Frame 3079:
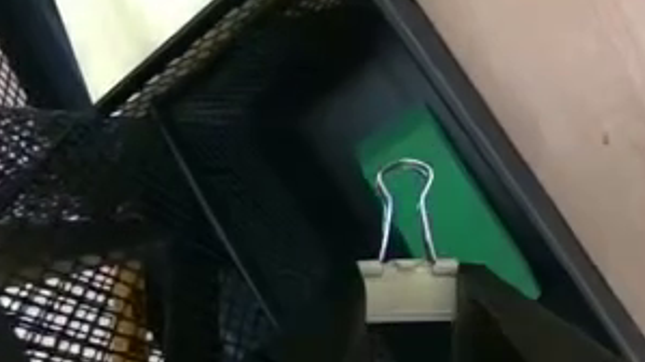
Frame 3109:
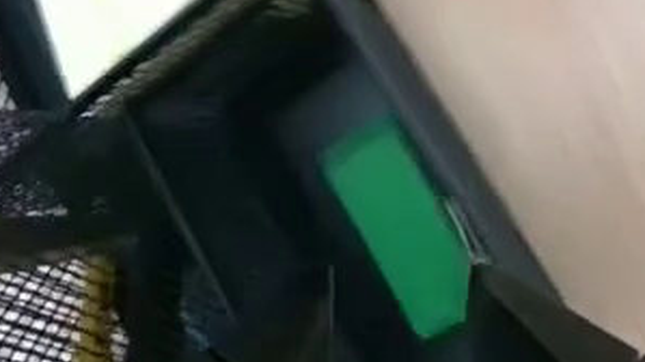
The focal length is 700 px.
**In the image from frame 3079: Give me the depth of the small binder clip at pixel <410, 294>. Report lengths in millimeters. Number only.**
103

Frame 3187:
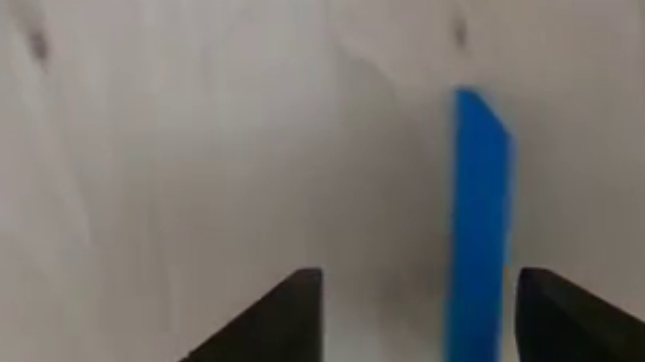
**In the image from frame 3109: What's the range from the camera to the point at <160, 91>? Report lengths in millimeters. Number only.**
147

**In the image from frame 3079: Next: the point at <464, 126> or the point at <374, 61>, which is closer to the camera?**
point at <464, 126>

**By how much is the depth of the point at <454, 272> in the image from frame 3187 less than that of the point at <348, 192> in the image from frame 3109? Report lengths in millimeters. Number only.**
46

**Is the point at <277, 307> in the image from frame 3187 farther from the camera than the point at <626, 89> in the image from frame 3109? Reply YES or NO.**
NO

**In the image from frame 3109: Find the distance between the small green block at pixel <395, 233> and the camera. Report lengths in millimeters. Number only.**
155

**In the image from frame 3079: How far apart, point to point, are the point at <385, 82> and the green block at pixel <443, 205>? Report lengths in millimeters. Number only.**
31

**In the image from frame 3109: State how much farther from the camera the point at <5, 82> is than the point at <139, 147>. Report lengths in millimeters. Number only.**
56

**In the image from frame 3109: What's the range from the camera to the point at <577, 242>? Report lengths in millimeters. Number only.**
148

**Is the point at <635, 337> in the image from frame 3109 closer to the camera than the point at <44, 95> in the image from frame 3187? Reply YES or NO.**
NO

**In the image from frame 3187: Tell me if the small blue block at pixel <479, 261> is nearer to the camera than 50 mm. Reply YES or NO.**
NO

